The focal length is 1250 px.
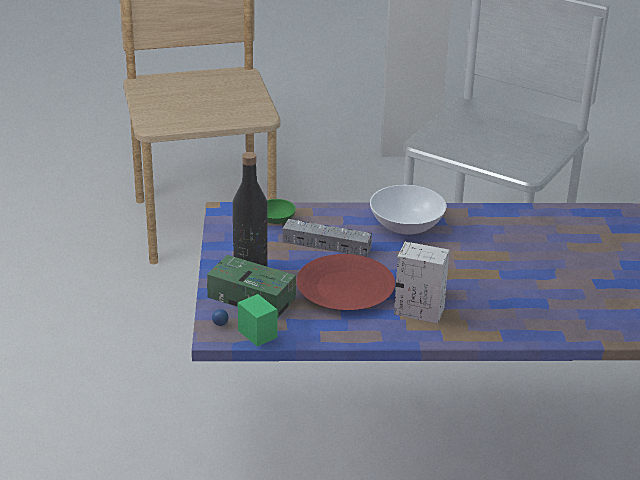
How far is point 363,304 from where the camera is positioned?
2696 millimetres

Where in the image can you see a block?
(257, 320)

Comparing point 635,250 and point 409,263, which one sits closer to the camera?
point 409,263

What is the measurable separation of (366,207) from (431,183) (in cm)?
135.0

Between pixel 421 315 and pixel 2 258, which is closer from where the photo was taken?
pixel 421 315

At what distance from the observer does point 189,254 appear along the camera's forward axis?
3.967m

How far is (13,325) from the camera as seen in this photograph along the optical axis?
363.3cm

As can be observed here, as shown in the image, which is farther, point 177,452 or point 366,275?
point 177,452

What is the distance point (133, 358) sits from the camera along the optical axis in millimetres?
3514

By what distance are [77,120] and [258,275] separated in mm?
2247

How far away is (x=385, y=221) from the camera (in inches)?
114.59

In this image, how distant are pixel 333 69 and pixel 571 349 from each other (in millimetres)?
2766

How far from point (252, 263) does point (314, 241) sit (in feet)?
0.710

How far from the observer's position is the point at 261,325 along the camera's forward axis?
2561mm

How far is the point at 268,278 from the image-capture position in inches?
105.63

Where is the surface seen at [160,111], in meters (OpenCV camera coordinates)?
(-0.485, -0.391, 3.793)

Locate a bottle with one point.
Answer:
(250, 216)

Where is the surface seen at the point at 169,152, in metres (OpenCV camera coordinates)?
(-0.546, -0.318, 4.531)

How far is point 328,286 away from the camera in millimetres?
2765
